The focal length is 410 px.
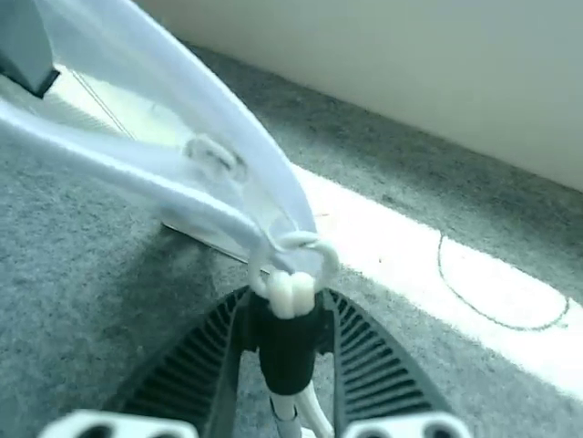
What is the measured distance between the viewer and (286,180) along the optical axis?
114 millimetres

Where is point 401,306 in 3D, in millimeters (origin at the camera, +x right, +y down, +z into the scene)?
(65, 56, 268)

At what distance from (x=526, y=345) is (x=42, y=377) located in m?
0.28

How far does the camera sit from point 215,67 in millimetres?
496

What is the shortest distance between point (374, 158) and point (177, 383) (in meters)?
0.34

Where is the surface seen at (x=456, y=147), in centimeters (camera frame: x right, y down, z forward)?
(16.0, -7.5, 42.6)

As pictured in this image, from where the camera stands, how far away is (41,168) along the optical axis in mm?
324

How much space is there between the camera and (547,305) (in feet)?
0.93

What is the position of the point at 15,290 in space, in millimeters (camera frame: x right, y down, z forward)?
(-168, 42, 241)

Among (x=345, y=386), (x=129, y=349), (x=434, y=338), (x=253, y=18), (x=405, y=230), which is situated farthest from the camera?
(x=253, y=18)

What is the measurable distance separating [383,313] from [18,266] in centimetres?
22.9

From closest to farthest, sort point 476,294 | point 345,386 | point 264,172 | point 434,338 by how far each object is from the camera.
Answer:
point 345,386 < point 264,172 < point 434,338 < point 476,294

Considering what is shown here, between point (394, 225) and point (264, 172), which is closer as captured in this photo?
point (264, 172)

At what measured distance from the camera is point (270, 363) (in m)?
0.12

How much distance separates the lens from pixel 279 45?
479mm

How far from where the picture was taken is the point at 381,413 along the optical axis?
0.251ft

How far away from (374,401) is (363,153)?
0.34m

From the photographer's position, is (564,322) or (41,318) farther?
(564,322)

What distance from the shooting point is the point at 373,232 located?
0.32 meters

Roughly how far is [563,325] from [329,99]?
12.69 inches

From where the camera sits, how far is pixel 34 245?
0.878 feet

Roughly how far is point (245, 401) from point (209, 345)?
0.13 meters

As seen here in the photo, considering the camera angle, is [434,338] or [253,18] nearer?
[434,338]
